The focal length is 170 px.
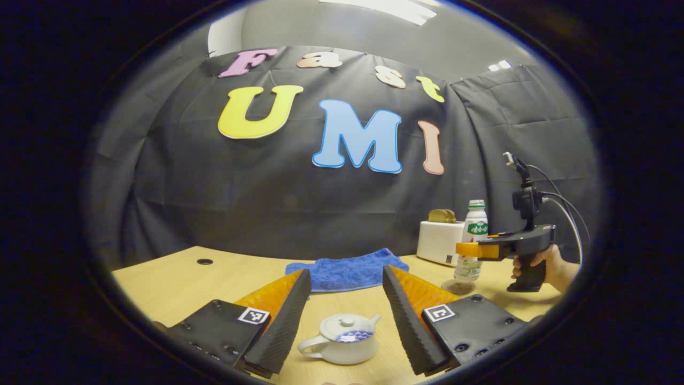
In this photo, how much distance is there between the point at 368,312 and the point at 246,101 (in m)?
0.887

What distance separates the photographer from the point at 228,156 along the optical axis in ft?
1.696

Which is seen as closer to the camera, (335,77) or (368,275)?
(368,275)

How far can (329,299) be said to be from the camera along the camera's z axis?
31.2cm

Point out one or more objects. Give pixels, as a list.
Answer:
- lidded teapot (342, 342)

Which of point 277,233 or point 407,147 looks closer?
point 277,233

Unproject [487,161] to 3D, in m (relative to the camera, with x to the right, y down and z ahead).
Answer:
(0.762, -0.208, 0.673)

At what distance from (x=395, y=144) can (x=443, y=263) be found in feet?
1.804

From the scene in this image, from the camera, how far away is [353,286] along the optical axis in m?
0.362

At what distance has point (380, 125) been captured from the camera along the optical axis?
652 millimetres

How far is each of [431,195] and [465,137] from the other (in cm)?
48.6

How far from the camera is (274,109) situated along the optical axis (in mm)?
559

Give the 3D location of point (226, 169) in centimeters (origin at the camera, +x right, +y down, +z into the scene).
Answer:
(-43.5, -11.1, 51.6)

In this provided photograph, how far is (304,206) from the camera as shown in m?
0.575

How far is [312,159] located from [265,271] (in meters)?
0.446

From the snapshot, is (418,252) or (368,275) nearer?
(368,275)

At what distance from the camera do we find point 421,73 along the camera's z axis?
81.5cm

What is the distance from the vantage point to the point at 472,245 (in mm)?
233
